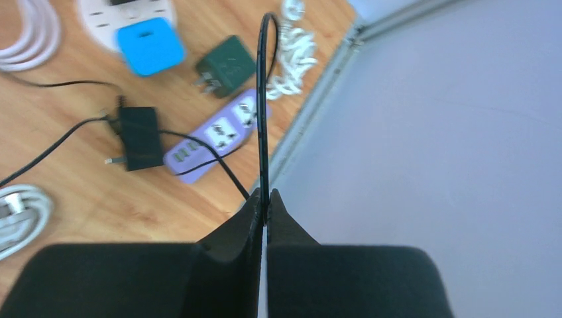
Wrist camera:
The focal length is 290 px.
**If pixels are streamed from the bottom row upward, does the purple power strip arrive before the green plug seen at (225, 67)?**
yes

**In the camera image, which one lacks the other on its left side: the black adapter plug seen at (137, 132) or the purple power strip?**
the black adapter plug

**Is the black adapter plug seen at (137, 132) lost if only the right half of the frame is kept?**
yes

